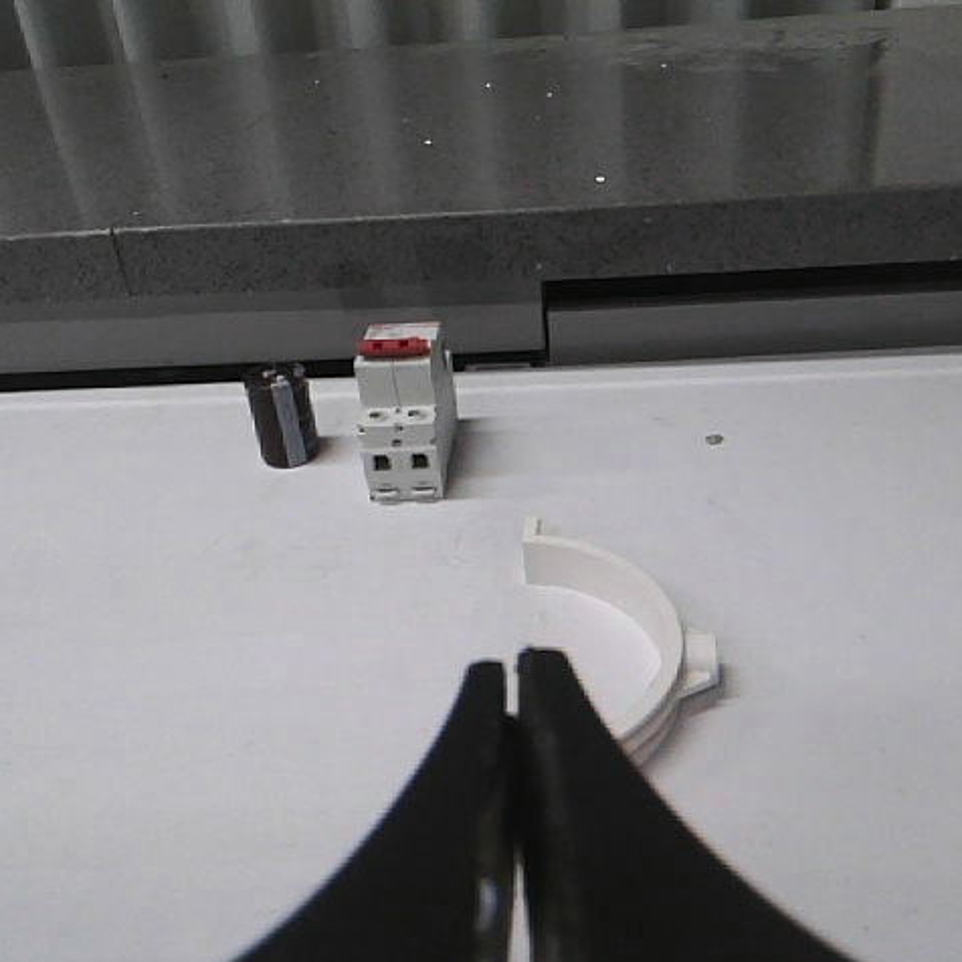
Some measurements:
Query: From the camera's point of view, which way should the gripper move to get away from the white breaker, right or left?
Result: right
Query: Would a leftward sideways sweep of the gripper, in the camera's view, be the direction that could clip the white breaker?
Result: yes
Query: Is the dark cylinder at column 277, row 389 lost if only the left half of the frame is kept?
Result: no
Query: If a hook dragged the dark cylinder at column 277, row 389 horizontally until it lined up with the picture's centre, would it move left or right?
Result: right
